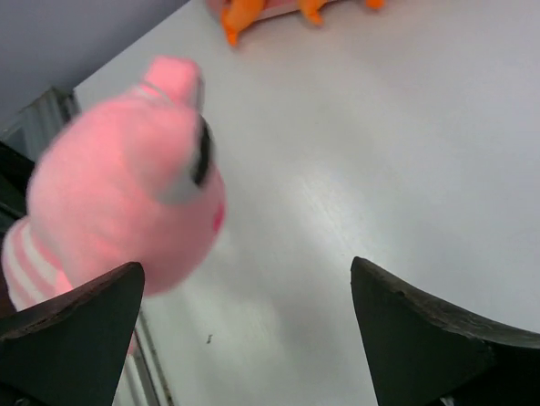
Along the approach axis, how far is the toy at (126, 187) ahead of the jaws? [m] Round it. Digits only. 0.03
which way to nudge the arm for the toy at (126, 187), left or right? left
